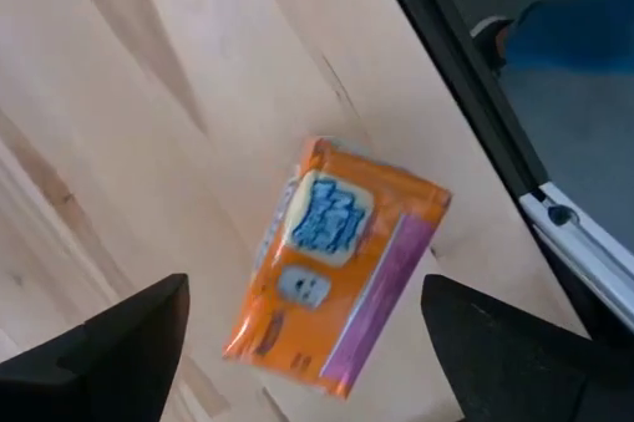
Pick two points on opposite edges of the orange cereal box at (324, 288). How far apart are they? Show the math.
Real span ≈ 6.8 cm
Edges: (285, 373), (382, 164)
Apparent span = √((382 - 285)² + (373 - 164)²) = 230 px
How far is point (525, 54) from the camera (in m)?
0.21
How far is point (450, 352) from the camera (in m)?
0.09
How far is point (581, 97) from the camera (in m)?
0.21
